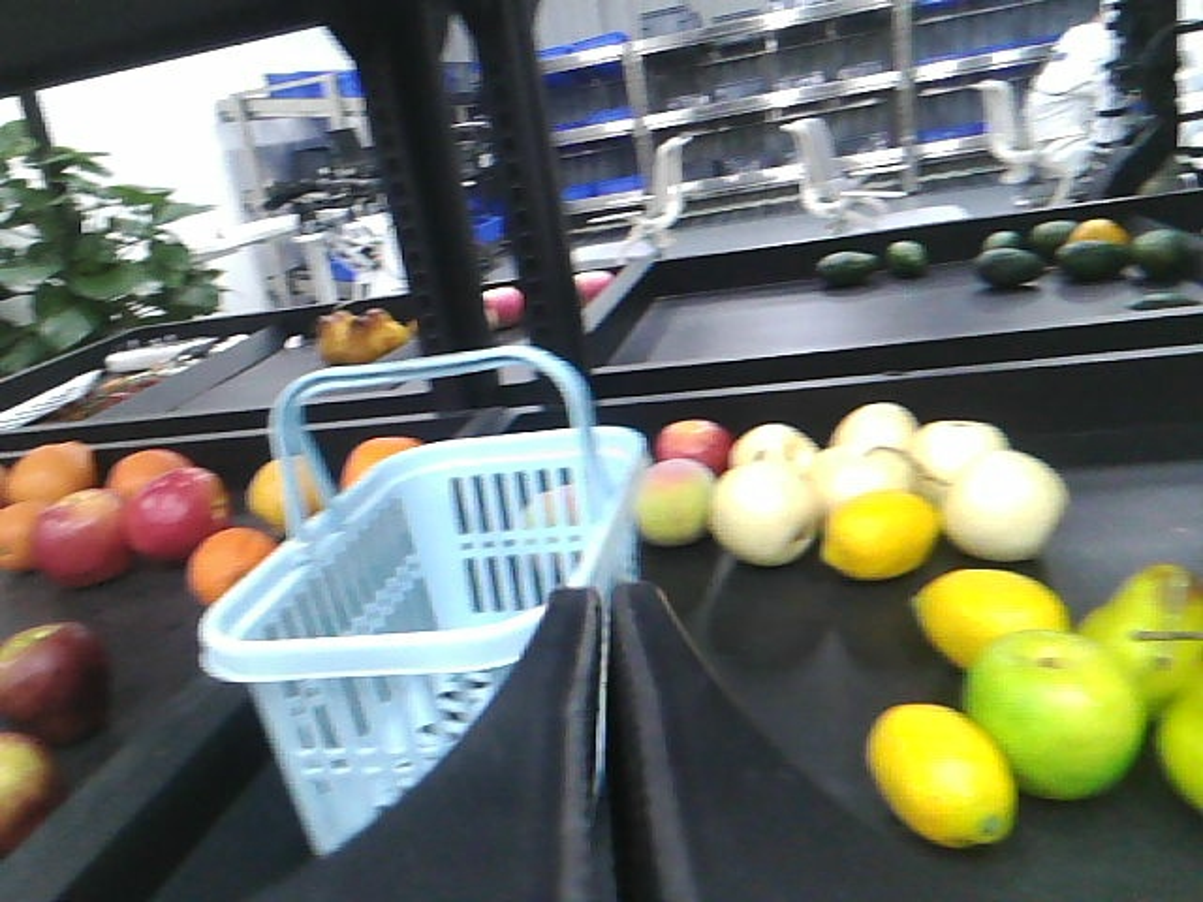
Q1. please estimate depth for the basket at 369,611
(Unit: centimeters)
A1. 61.0cm

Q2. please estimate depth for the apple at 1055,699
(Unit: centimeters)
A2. 44.5cm

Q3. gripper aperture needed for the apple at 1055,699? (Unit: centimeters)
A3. 6.8cm

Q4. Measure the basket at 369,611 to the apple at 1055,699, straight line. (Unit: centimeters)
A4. 40.1cm

